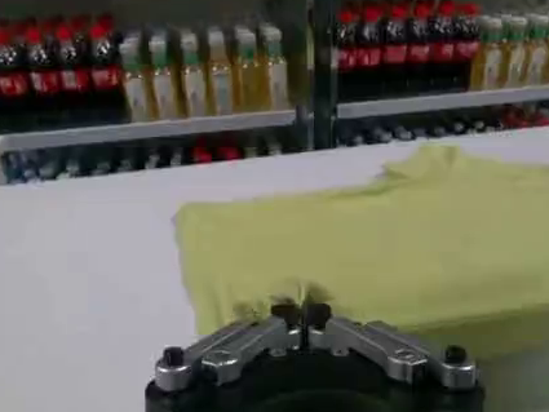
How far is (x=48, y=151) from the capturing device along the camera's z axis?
1254 mm

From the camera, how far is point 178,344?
31.8 cm

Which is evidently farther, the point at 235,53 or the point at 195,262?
the point at 235,53

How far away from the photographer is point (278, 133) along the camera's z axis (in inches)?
52.56

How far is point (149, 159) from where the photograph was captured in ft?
4.13

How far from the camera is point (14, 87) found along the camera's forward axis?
3.282 feet

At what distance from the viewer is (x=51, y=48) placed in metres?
1.01

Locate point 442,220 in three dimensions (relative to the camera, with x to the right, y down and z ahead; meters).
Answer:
(0.184, 0.016, 0.466)

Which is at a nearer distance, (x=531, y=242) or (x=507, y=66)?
(x=531, y=242)

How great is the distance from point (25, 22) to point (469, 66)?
1.20 metres

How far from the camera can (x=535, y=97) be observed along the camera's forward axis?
4.055 ft

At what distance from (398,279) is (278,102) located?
83.6 centimetres

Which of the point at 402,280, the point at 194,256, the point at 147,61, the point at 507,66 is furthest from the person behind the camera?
the point at 507,66

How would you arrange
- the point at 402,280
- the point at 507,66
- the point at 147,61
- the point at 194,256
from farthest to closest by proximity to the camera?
the point at 507,66, the point at 147,61, the point at 194,256, the point at 402,280

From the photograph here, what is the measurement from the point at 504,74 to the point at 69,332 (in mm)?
1303

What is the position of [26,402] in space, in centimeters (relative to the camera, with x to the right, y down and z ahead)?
(-16.2, 12.9, 27.7)

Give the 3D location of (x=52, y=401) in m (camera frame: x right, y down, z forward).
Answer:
(-0.146, 0.128, 0.277)

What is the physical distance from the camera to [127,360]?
30.5 centimetres

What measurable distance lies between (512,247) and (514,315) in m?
0.11

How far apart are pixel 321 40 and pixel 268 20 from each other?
0.38 meters

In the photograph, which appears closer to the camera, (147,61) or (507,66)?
(147,61)

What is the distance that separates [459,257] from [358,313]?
0.418ft

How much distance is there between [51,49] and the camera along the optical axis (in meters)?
1.00
